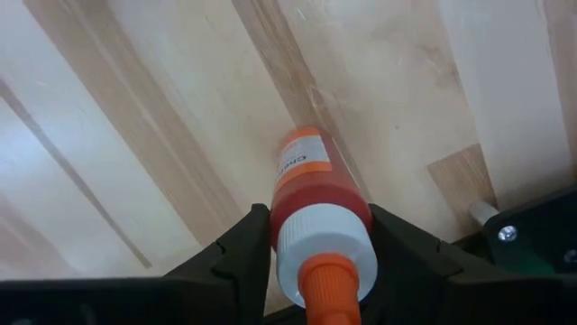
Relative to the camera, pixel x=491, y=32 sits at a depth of 14.3cm.
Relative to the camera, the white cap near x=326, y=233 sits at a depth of 7.5cm.
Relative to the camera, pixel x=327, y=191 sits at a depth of 8.7cm.
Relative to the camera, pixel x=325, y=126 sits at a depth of 16.1cm.
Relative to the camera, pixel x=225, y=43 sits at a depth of 14.7cm.
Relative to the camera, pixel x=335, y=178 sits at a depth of 9.4cm.
